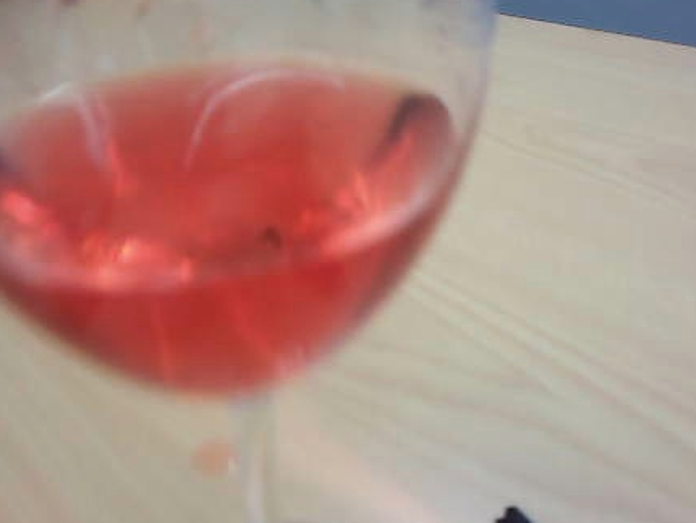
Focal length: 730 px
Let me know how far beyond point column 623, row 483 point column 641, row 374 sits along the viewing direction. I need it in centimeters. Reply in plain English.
Subtracting the depth of point column 623, row 483 from that of point column 641, row 374 gives 3.7 cm.

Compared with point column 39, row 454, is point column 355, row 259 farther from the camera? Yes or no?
yes

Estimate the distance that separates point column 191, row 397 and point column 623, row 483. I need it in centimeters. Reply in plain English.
From point column 191, row 397 to point column 623, row 483 it is 13.5 cm.

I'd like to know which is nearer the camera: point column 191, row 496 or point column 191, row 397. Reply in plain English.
In the depth comparison of point column 191, row 496 and point column 191, row 397, the closer one is point column 191, row 496.

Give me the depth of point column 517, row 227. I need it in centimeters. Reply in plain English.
The range from the camera to point column 517, row 227 is 33.3 cm.

